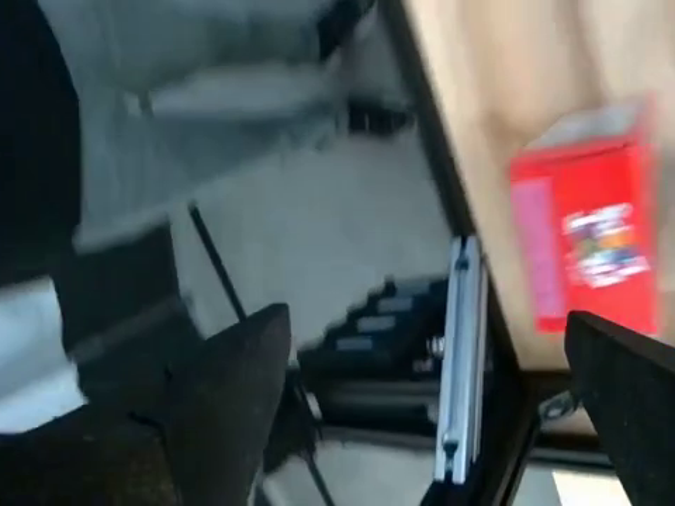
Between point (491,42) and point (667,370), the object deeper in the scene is point (491,42).
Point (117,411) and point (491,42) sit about 269 millimetres from each other.
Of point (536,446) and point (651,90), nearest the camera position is point (651,90).
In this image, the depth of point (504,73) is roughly 259 millimetres.
